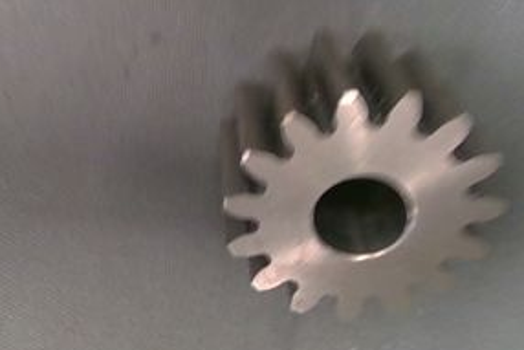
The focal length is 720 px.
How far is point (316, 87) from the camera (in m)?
0.117
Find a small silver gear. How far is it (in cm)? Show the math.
Location: (356, 200)
Endpoints: (246, 257), (452, 101)
Apparent size = sqrt((452 - 246)^2 + (257 - 101)^2) = 258 px
Physical size: about 3.9 cm
Distance from the camera = focal length * physical size / apparent size = 720 * 3.9 / 258 = 10.9 cm
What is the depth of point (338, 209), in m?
0.118
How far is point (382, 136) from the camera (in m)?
0.103
